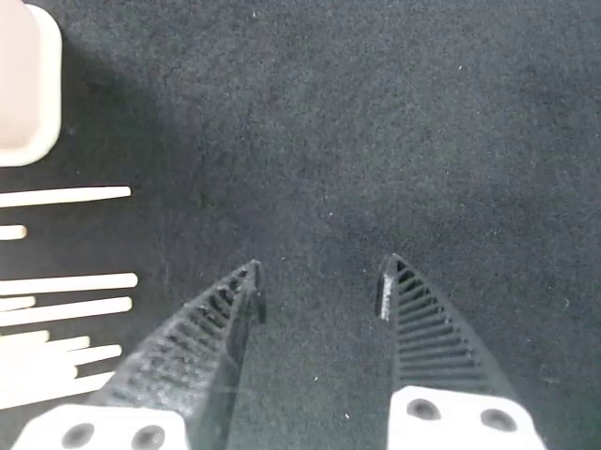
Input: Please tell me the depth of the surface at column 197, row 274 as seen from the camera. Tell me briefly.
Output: Measured from the camera, the surface at column 197, row 274 is 17.5cm away.
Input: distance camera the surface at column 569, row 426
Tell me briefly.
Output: The surface at column 569, row 426 sits 16.5cm from the camera.
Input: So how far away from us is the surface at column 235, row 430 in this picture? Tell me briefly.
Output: In this image, the depth of the surface at column 235, row 430 is roughly 16.8cm.
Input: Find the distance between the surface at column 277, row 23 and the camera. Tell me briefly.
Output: The z-distance from the camera to the surface at column 277, row 23 is 18.7cm.
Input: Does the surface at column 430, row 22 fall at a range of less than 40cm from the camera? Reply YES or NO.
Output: YES
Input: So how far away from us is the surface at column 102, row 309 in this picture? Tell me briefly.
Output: The surface at column 102, row 309 appears at a camera distance of 17.4cm.
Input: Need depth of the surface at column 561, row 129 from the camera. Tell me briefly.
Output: The depth of the surface at column 561, row 129 is 17.8cm.
